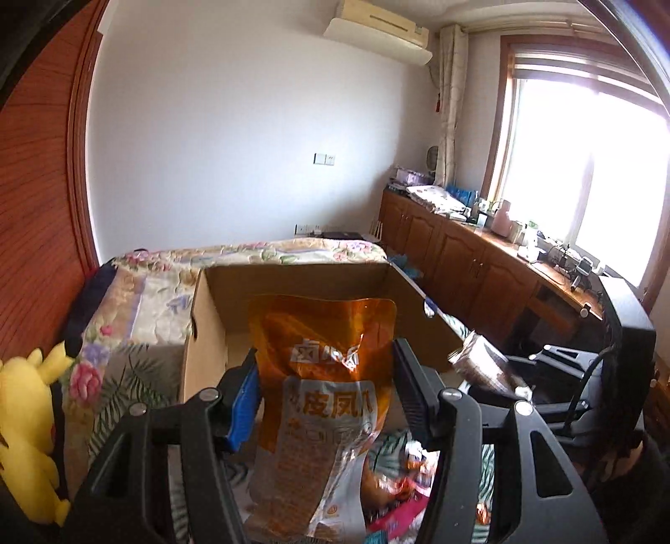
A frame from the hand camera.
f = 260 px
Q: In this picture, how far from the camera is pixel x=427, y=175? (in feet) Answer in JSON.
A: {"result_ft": 6.9}
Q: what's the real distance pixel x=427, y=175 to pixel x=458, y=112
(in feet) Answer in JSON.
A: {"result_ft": 2.2}
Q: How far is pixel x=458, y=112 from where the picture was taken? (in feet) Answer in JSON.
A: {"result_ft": 5.2}
